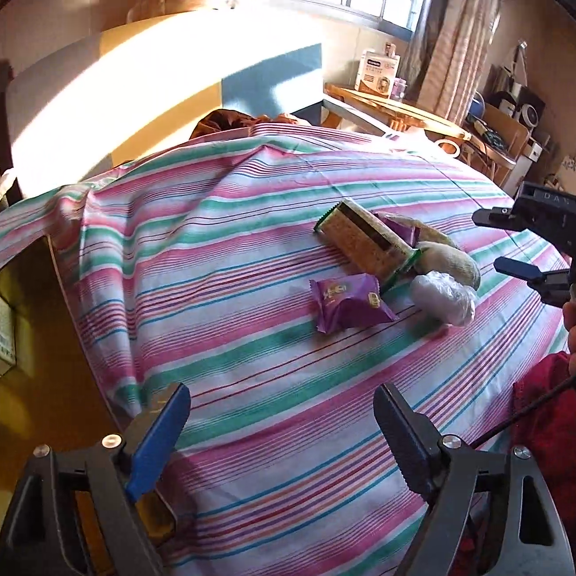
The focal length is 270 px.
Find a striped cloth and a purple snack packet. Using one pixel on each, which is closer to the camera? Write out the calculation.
Striped cloth: pixel (191, 253), depth ≈ 24.9 cm
Purple snack packet: pixel (348, 301), depth ≈ 20.0 cm
Comparison: 20.0 < 24.9
Closer: purple snack packet
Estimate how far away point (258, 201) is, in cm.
31.1
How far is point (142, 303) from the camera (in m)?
0.209
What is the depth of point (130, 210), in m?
0.301
